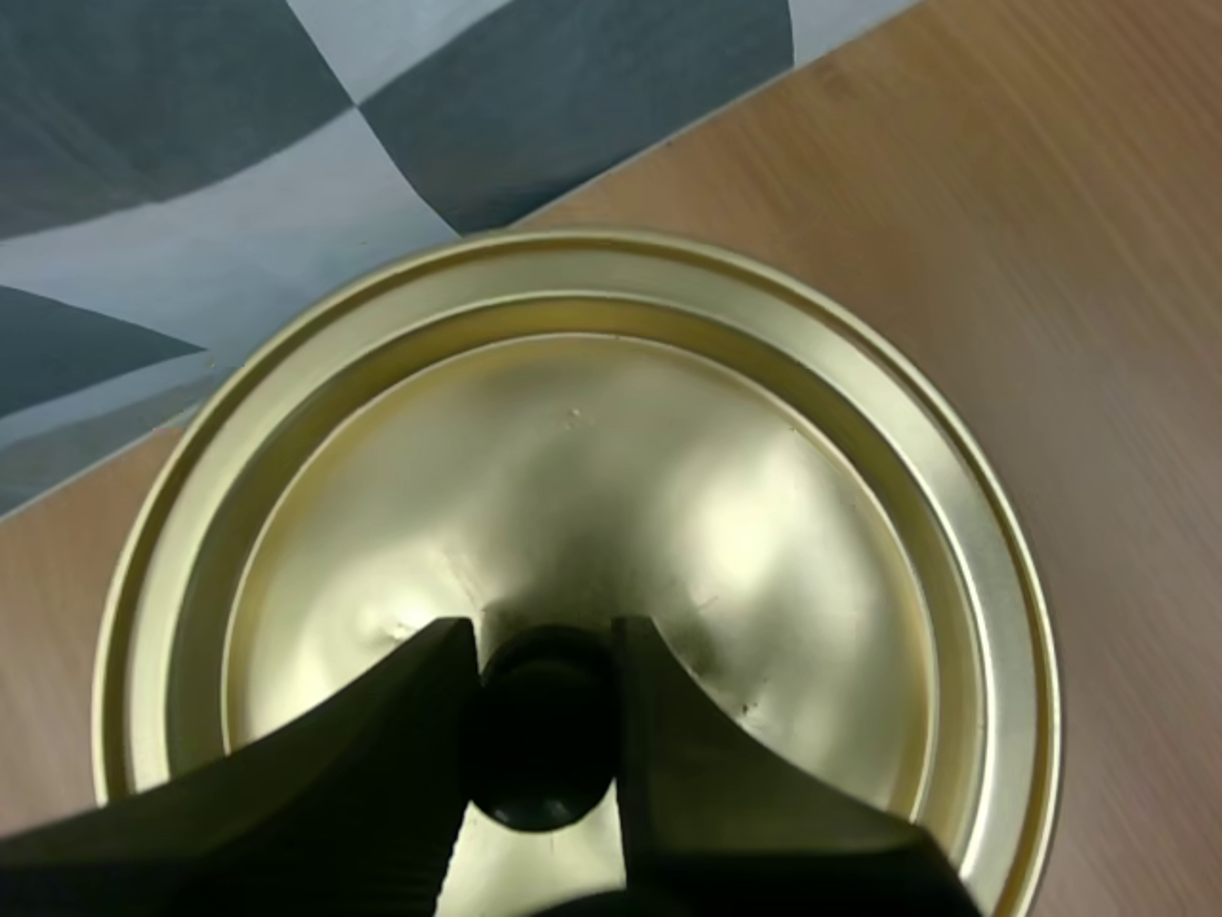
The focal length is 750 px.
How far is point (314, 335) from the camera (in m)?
0.14
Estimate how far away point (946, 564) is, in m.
0.13
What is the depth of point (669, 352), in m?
0.14
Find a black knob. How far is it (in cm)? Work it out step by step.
Pixel: (543, 736)
Edge pixels: (540, 627), (540, 831)
Apparent size = 831 − 627 = 204 px
Actual size ≈ 3.1 cm
Distance = focal length × actual size ÷ apparent size = 750 × 3.1 ÷ 204 = 11.4 cm
